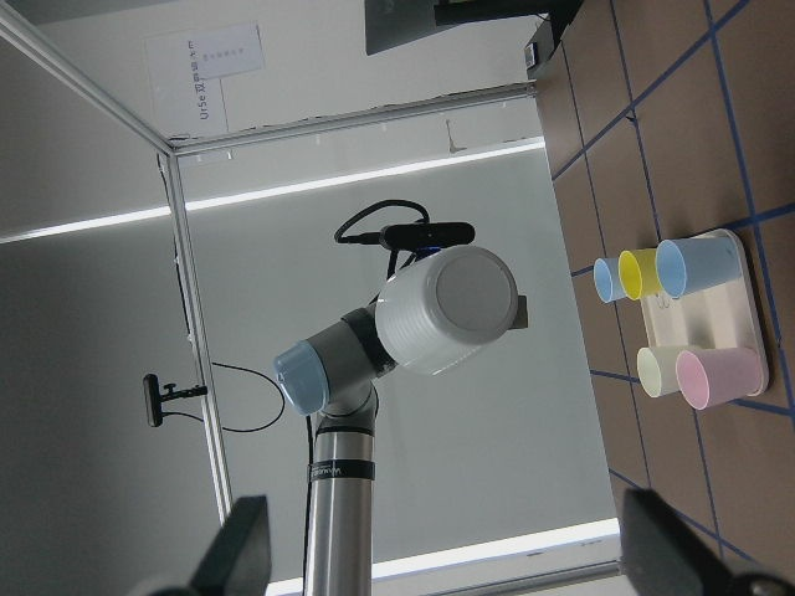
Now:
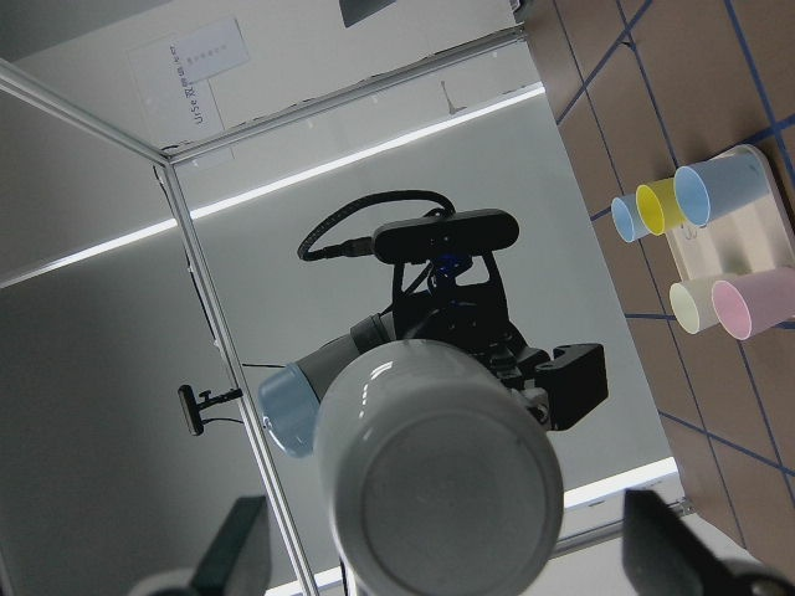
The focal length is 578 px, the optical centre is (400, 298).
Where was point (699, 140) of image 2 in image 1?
[684, 219]
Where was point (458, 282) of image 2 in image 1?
moved
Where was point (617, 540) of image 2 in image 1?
[552, 590]
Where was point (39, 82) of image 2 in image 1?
[66, 56]
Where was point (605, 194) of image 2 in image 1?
[589, 253]
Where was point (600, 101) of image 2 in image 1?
[597, 166]
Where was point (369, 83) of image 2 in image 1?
[381, 111]
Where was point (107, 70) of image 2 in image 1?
[122, 52]
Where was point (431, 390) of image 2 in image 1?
moved
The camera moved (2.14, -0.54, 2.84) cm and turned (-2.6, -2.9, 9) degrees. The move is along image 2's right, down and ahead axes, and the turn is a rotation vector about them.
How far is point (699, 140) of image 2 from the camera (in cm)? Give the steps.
Match in image 1: (684, 219)
Lens distortion: small
With the camera's turn undone = (684, 219) rotated by (2.6, 2.9, -9) degrees = (705, 142)
Disparity in x = 705 - 699 = 6 px, too small to triangulate
Depth by eye ≈ 79.4 cm
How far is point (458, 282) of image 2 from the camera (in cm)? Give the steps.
Match in image 1: it moved, so can't triangulate
Depth by eye ≈ 36.3 cm
